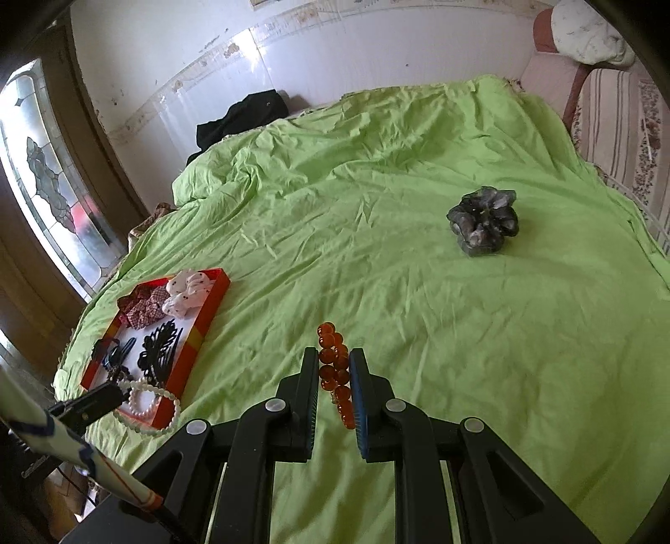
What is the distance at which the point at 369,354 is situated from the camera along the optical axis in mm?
242

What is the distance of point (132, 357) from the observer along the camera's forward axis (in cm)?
32.5

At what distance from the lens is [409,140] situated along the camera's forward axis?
451 mm

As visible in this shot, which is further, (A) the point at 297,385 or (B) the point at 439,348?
(B) the point at 439,348

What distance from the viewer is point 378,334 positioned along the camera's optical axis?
25.7cm

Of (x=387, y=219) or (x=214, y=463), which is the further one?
(x=387, y=219)

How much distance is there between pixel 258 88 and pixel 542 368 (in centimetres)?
103.0

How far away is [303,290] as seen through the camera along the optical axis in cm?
32.7

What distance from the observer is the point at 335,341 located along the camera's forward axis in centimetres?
12.7

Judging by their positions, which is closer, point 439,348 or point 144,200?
point 439,348

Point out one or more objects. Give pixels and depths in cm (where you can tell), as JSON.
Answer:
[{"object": "grey scrunchie", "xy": [483, 226], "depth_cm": 27.0}, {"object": "amber bead bracelet", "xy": [335, 368]}]

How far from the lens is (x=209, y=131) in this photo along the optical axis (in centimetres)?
69.2

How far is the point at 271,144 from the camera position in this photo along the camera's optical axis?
21.98 inches

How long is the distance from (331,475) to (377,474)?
0.036 meters

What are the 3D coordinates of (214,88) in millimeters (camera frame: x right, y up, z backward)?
(-441, 758, -676)

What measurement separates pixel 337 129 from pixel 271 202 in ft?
0.761

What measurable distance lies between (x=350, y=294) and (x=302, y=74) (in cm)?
78.8

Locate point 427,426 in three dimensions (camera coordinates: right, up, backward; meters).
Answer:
(0.030, -0.042, -0.067)
